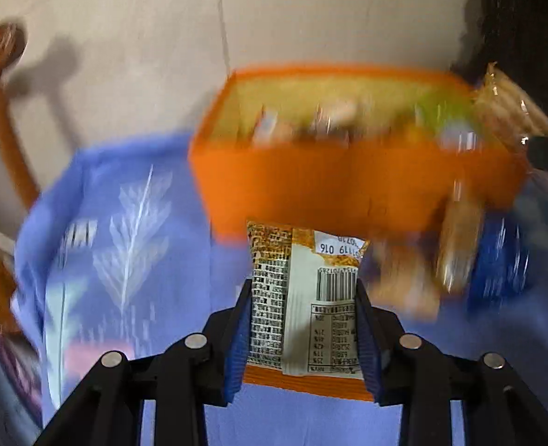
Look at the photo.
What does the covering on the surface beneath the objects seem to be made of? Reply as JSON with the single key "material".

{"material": "fabric"}

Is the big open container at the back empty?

No, there are several things inside it.

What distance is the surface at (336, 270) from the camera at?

11.2 cm

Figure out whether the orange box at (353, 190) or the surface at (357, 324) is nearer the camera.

the surface at (357, 324)

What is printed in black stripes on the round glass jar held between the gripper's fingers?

The gripper is holding a packet rather than a round glass jar, and the black stripes on it are a barcode.

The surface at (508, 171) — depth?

19.8 cm

